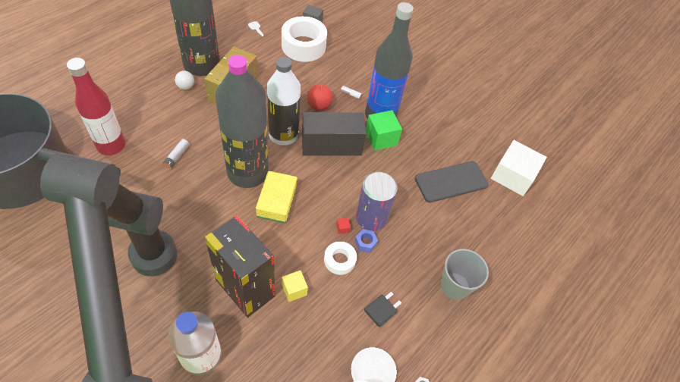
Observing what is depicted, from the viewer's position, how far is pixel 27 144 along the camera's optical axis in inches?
43.93

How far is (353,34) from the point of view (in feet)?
4.603

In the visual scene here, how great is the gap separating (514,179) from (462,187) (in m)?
0.112

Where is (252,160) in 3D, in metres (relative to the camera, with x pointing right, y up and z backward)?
(-0.170, 0.060, -1.035)

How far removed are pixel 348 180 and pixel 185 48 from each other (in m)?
0.481

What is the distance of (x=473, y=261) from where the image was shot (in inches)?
39.27

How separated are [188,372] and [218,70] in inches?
25.37

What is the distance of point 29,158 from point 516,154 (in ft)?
3.154

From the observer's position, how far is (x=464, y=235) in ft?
3.589

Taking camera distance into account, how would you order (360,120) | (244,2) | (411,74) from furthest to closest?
(244,2)
(411,74)
(360,120)

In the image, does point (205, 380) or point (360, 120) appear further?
point (360, 120)

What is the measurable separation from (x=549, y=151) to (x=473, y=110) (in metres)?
0.201

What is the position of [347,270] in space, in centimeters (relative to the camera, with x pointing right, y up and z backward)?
(1.5, -15.1, -101.2)

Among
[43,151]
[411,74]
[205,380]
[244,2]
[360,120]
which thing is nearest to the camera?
[205,380]

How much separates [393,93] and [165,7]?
68.2 cm

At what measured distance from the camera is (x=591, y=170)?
48.04 inches

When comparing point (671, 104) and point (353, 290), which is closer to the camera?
point (353, 290)

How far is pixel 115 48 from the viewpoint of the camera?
51.10 inches

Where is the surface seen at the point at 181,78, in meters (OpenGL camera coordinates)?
(-0.361, 0.256, -1.210)

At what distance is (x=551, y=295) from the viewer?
1.036 meters

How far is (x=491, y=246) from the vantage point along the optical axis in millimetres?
1085

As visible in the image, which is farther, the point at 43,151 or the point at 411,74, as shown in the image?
the point at 411,74

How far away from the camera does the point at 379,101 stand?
1172 mm
